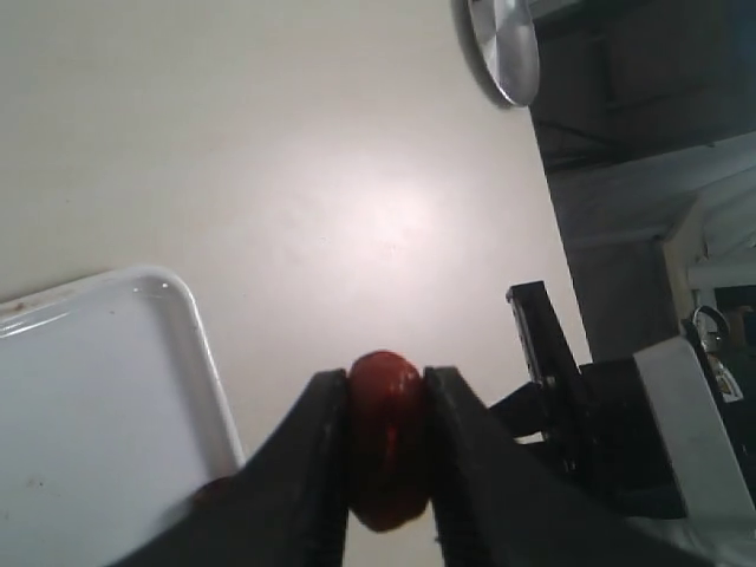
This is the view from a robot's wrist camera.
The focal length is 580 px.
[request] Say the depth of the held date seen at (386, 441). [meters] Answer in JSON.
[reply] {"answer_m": 0.10}
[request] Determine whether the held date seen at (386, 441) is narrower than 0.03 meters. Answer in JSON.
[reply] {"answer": true}
